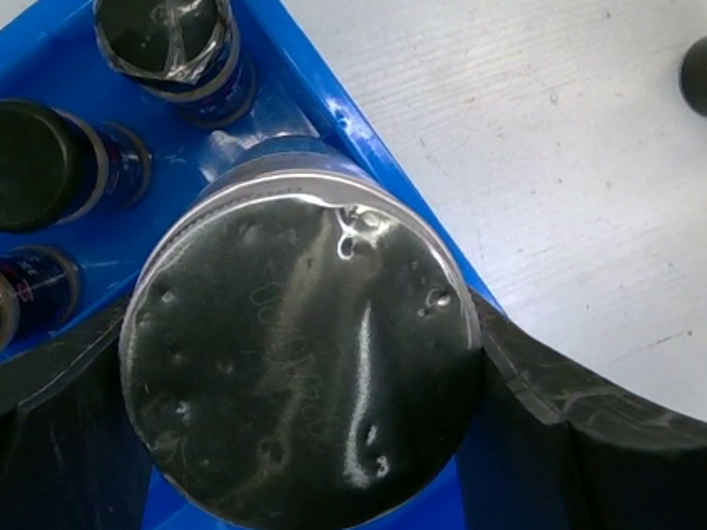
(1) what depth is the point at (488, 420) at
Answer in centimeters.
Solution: 10.3 centimeters
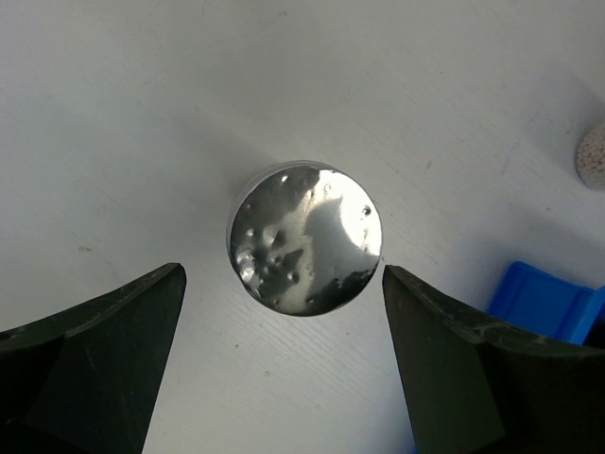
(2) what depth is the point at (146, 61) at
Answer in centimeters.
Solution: 25.5 centimeters
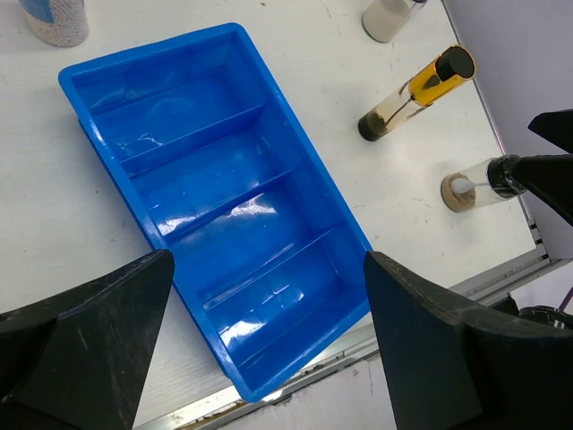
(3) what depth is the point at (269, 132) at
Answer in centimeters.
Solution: 43.1 centimeters
